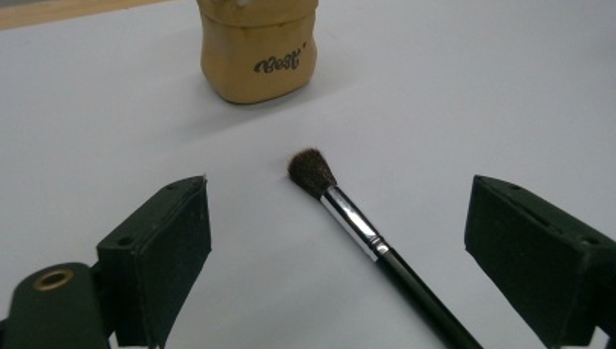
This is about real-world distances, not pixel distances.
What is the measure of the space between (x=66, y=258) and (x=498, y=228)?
0.19 meters

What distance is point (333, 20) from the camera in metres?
0.32

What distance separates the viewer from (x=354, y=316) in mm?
154

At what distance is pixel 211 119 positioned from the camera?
0.23 metres

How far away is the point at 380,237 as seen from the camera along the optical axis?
0.17 m

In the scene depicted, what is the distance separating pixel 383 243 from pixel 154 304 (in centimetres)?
12.2

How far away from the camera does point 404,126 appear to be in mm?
235

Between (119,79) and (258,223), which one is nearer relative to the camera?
(258,223)

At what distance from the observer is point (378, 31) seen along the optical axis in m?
0.32

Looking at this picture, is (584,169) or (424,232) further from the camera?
(584,169)

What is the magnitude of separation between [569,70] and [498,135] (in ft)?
0.42

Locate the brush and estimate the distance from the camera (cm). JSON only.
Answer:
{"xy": [375, 246], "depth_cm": 16.7}

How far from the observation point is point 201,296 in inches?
6.12

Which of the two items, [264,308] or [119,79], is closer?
[264,308]

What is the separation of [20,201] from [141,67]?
132 millimetres

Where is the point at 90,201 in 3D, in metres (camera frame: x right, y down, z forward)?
(-0.124, 0.015, 0.185)

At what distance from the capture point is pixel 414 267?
0.558 ft

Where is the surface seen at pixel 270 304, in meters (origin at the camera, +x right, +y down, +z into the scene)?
(-0.018, 0.061, 0.155)
